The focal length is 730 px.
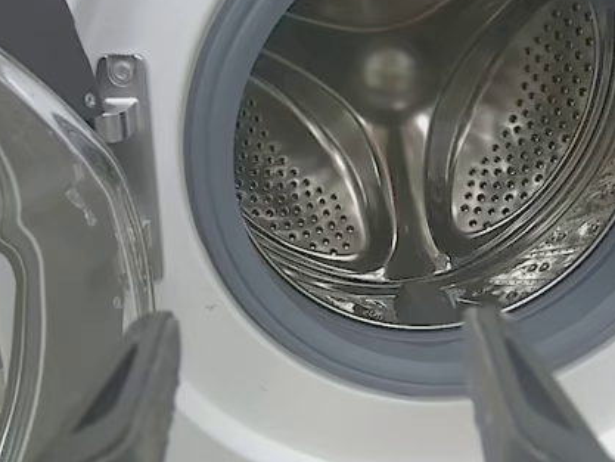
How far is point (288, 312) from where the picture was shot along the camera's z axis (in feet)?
1.623

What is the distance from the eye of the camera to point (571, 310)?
505 mm

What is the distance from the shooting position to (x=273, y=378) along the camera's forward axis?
50.8 cm

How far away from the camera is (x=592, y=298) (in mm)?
499

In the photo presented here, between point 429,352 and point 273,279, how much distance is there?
0.125 meters

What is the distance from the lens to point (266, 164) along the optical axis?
2.734ft

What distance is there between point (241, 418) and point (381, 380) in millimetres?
105

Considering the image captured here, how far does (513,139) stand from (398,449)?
45.3cm

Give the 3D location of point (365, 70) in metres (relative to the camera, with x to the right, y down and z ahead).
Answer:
(0.064, -0.177, 0.815)

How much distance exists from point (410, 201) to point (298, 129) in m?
0.160

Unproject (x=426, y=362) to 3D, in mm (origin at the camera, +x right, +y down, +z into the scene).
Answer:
(85, 93, 509)

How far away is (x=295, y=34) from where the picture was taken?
794 mm

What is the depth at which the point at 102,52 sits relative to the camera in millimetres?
432

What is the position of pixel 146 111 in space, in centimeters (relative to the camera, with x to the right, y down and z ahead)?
(-9.5, -7.1, 44.3)

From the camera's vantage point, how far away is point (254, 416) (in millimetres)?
519

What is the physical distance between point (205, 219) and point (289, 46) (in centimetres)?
38.5

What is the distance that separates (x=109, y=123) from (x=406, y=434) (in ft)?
0.977

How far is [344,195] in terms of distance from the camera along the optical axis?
0.862m
